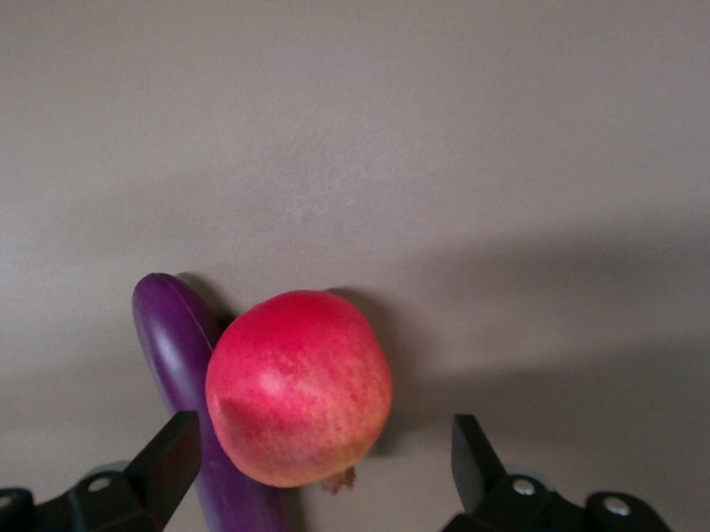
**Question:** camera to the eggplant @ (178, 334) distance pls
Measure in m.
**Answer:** 0.200 meters

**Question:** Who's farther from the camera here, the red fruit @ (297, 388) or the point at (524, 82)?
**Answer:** The point at (524, 82)

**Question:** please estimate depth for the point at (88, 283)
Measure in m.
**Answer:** 0.253 meters

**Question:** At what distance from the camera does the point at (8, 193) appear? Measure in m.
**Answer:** 0.259 meters

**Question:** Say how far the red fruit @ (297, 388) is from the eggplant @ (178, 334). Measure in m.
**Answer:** 0.081 meters

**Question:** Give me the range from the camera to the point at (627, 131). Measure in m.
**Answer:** 0.178 meters

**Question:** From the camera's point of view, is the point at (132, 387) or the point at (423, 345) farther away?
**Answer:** The point at (132, 387)

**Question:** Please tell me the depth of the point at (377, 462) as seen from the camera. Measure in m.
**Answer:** 0.220 meters

